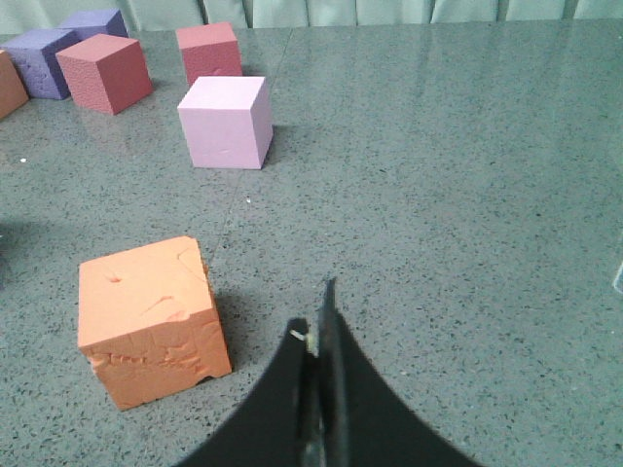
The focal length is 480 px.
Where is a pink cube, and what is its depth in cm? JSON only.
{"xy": [225, 122], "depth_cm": 40.0}
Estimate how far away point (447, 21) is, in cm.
67.4
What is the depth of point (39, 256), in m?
0.360
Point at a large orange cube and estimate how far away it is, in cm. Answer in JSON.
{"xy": [151, 319], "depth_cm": 23.3}
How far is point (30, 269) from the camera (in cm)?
34.9
